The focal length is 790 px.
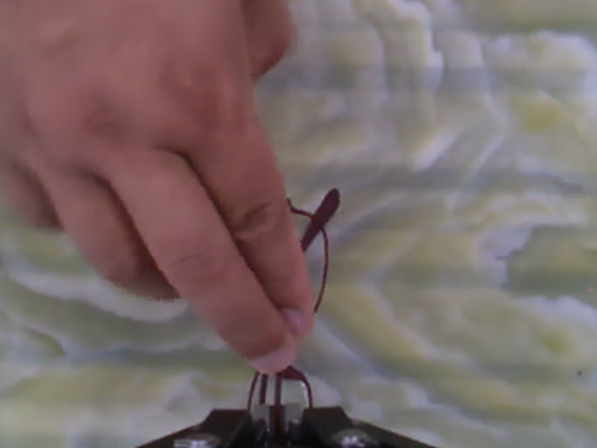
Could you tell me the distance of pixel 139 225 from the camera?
19.8cm

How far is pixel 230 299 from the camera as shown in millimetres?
207

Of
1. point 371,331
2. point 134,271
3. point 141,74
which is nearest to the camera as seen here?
point 141,74

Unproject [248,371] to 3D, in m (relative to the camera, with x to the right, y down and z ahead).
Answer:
(-0.021, 0.062, 0.337)

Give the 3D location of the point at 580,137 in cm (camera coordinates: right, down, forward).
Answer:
(11.0, -3.4, 31.1)

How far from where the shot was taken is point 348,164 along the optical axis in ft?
1.040

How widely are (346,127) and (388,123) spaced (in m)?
0.017

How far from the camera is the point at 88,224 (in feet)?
0.674

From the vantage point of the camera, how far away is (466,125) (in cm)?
31.1

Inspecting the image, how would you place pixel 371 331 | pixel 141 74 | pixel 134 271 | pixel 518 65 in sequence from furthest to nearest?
pixel 371 331 → pixel 518 65 → pixel 134 271 → pixel 141 74

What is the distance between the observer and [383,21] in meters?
0.305

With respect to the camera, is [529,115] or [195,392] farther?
[195,392]

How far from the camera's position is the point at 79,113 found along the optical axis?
0.189 metres

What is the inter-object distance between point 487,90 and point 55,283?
0.633ft

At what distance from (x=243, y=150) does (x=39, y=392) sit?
196 millimetres

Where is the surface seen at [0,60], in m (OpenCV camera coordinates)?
(-0.074, -0.040, 0.196)

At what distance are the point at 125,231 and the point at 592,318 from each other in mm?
205

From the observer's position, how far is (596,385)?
331 millimetres

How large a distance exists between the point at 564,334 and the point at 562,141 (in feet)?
0.260

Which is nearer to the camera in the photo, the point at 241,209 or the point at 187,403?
the point at 241,209

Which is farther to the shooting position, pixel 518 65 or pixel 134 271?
pixel 518 65

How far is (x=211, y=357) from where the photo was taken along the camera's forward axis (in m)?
0.336
